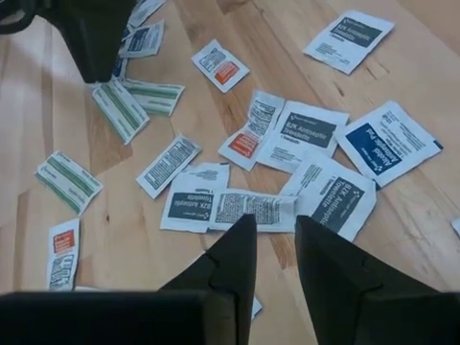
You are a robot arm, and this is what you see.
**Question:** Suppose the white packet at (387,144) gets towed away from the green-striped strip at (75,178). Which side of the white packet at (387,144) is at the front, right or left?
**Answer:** Right

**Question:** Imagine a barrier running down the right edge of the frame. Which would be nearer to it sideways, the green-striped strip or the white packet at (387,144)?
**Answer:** The white packet

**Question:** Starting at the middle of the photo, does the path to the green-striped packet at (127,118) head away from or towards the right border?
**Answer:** Away from

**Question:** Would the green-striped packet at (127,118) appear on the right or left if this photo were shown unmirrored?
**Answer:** Left

